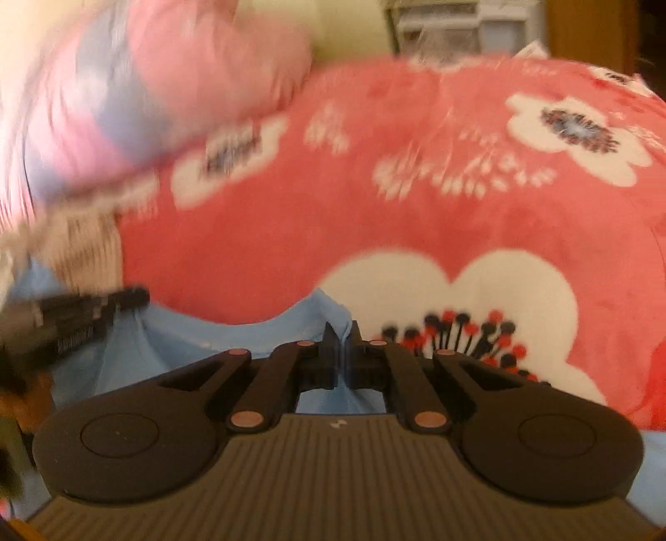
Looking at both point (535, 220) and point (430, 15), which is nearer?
point (535, 220)

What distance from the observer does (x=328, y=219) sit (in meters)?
0.297

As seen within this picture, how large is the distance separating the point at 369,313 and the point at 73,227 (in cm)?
52.7

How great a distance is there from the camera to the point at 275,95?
60.3 centimetres

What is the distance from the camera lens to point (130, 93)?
17.60 inches

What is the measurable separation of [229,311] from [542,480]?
9.86 inches

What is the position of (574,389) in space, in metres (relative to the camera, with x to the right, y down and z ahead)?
(0.141, 0.079, 0.132)

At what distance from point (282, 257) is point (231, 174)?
237 millimetres

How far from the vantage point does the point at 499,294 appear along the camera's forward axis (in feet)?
0.634

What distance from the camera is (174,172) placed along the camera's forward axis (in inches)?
20.76

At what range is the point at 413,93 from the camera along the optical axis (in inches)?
19.18

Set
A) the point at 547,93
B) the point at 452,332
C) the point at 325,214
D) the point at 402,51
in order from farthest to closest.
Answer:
the point at 402,51
the point at 547,93
the point at 325,214
the point at 452,332

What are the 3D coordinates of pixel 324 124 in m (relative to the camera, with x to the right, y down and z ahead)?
(-0.021, -0.213, 0.476)

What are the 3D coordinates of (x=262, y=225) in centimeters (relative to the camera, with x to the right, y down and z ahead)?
(-7.9, -3.2, 32.3)

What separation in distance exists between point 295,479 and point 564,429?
55 mm

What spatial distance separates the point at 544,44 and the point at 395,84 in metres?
1.441

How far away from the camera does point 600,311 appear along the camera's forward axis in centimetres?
15.7

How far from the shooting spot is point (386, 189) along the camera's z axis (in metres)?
0.304

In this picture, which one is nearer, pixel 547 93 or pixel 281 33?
pixel 547 93

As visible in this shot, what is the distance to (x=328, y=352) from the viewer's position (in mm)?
96

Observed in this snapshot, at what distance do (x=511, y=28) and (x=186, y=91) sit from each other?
1.677m

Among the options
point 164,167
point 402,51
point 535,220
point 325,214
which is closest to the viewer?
point 535,220

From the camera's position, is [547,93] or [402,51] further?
[402,51]
